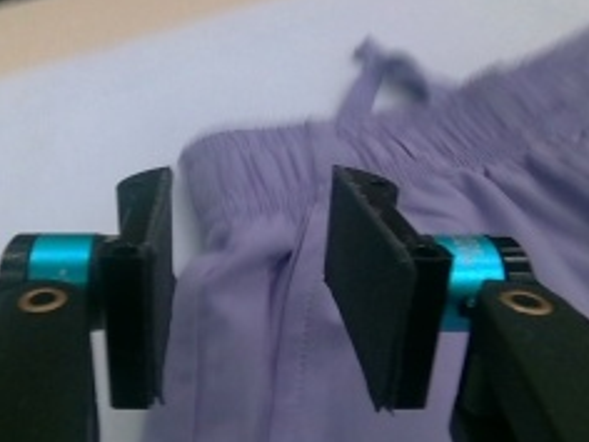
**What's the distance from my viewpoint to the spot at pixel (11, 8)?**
23.8 cm.

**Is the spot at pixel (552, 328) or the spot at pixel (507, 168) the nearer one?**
The spot at pixel (552, 328).

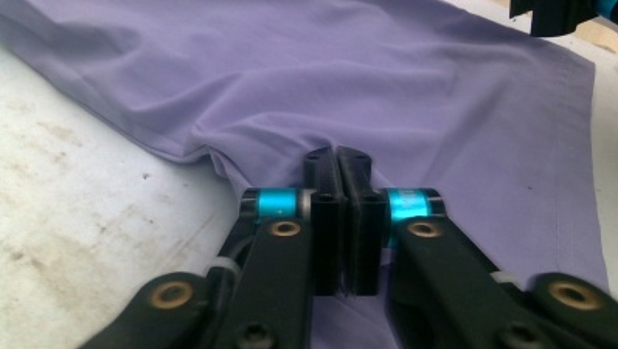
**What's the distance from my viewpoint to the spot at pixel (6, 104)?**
14.6 cm.

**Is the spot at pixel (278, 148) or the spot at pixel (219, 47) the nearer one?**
The spot at pixel (278, 148).

